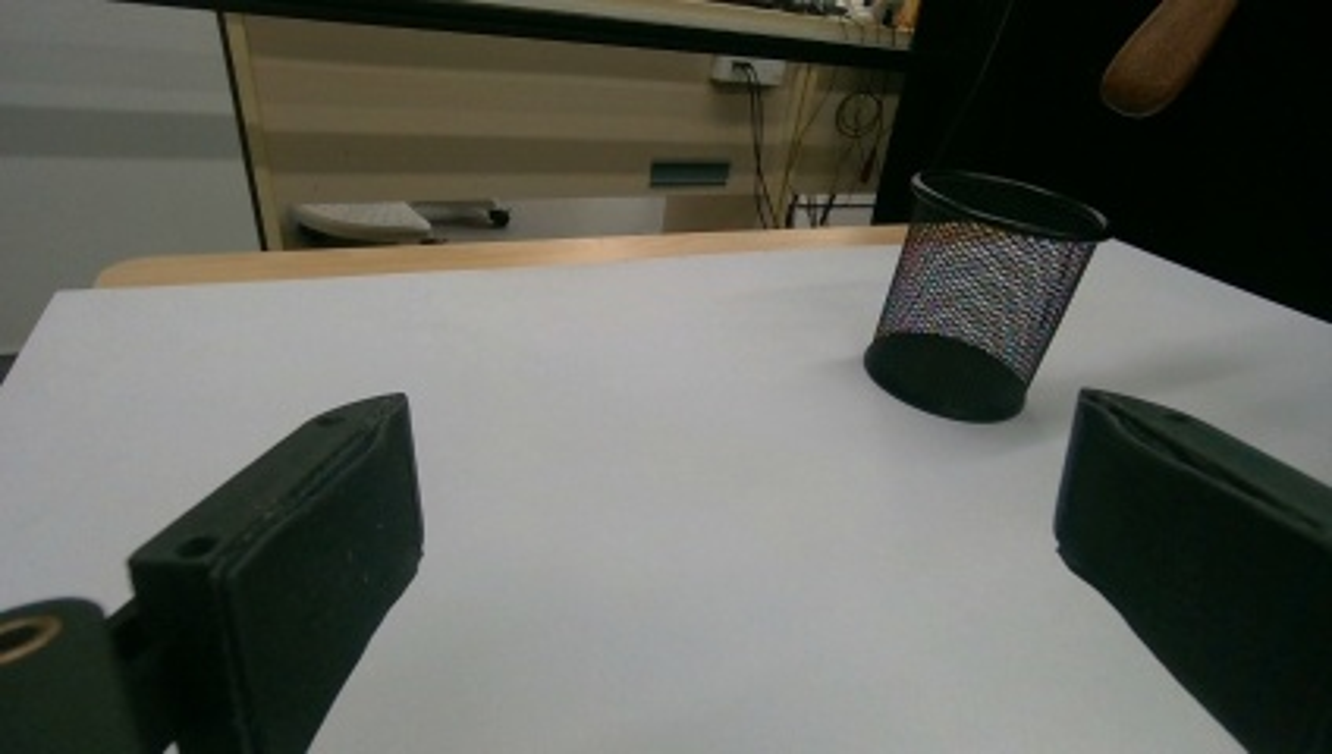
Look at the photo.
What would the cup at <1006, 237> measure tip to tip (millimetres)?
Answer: 124
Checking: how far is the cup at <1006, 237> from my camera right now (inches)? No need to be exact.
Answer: 11
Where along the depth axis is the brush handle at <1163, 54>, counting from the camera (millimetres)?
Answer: 284
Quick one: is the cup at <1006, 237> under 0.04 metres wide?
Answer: No
